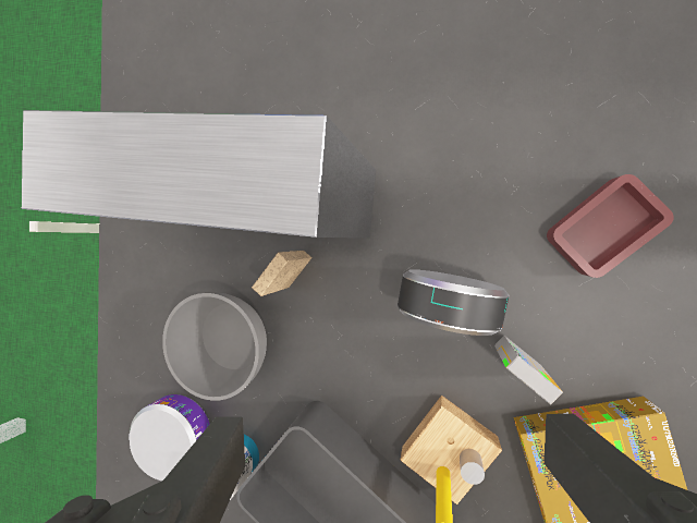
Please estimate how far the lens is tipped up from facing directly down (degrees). 14°
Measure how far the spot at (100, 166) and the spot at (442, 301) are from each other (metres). 0.24 m
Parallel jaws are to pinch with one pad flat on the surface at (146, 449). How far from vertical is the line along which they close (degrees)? 0°
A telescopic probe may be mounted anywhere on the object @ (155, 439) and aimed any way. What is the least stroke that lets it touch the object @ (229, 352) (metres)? 0.04 m
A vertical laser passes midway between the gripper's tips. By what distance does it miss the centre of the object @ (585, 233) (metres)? 0.16 m
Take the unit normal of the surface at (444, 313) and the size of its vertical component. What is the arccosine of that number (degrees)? 6°
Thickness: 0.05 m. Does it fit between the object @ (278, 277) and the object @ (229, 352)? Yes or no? no
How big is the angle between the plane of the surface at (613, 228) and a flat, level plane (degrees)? 0°
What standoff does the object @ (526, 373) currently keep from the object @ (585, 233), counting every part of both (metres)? 0.08 m
